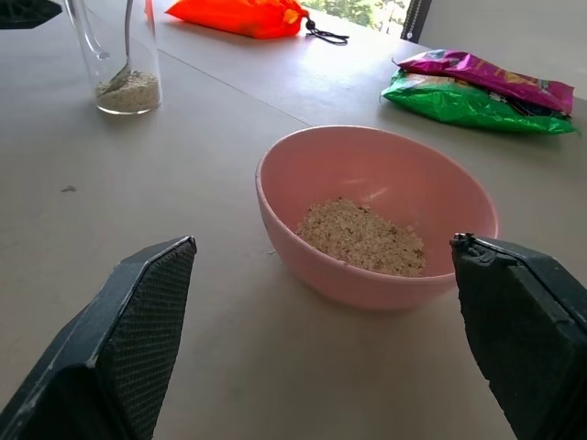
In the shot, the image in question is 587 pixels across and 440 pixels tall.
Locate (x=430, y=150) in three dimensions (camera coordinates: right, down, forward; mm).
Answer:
(90, -50, 243)

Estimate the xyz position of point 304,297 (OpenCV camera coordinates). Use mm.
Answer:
(6, 40, 206)

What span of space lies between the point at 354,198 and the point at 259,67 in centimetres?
27.4

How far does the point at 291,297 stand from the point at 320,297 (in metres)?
0.017

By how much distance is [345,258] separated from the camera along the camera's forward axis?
0.210 metres

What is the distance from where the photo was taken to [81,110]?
1.054 feet

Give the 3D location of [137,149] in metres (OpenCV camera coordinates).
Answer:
(-0.125, -0.061, 0.289)

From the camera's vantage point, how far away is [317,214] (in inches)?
9.31

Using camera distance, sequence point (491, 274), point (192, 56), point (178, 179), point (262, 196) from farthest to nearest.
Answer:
point (192, 56) → point (178, 179) → point (262, 196) → point (491, 274)

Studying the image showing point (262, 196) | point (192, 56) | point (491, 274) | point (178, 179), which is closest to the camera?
point (491, 274)

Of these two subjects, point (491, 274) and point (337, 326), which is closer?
point (491, 274)

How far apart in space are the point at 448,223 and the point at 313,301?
0.095m

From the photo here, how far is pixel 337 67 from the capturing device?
49.1 cm

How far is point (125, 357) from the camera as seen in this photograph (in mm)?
62

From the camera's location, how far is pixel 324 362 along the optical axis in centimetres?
17.7

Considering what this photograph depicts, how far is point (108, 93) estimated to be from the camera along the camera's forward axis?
1.059 feet

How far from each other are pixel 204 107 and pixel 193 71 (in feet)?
0.290

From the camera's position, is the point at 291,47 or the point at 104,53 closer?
the point at 104,53

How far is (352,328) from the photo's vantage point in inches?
7.65

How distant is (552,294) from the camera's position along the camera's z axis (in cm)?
6.5

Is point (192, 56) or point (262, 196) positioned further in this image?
point (192, 56)

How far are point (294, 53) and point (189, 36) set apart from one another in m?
0.146

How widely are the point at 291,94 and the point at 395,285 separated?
308mm
